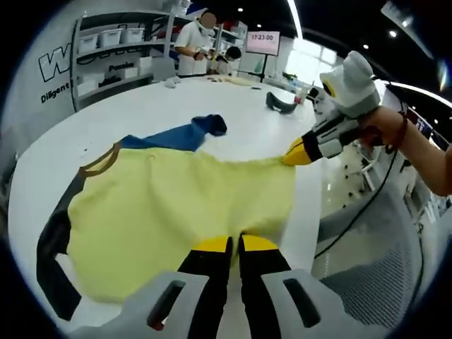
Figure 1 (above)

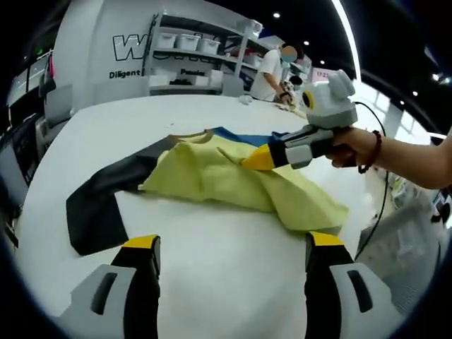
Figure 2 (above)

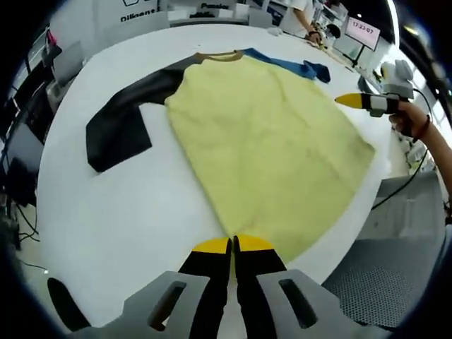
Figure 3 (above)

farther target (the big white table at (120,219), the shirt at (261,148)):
the shirt
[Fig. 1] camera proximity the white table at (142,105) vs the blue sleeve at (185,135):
the blue sleeve
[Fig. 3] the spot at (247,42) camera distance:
41.6 cm
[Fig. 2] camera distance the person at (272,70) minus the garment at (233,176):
102.4 cm
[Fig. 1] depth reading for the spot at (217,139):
40.0 cm
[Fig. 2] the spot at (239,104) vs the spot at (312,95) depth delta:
81.5 cm
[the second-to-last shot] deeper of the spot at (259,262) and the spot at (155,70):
the spot at (155,70)
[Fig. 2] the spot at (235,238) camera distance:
18.1 cm
